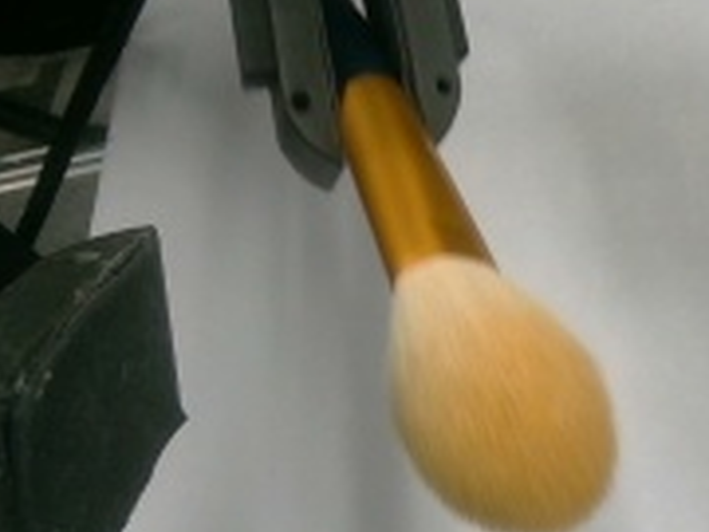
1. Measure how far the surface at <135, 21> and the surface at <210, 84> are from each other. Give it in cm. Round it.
7
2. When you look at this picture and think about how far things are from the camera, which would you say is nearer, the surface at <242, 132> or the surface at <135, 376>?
surface at <135, 376>
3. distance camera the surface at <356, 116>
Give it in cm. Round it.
14
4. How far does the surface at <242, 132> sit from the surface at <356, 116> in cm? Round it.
20
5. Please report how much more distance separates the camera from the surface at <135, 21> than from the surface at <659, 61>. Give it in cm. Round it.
10
